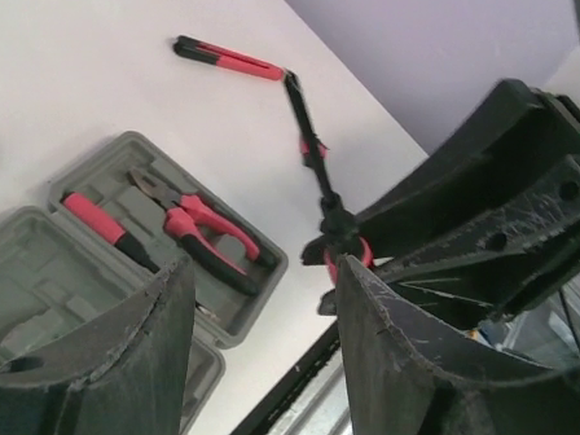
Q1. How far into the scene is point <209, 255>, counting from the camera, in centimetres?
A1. ~44.4 cm

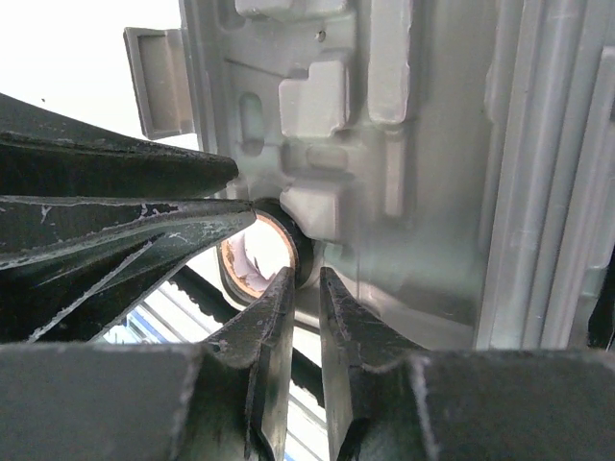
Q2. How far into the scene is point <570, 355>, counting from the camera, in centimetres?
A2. ~3.4 cm

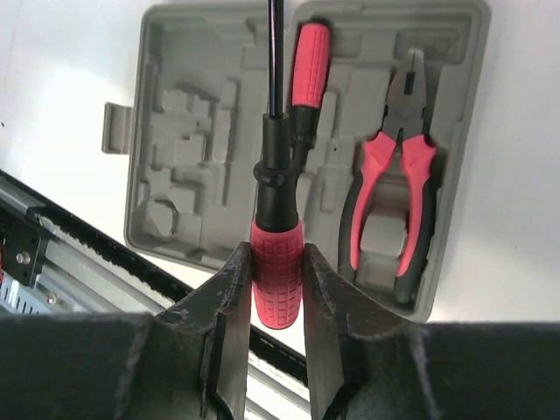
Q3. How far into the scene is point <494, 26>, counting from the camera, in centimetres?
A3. ~20.8 cm

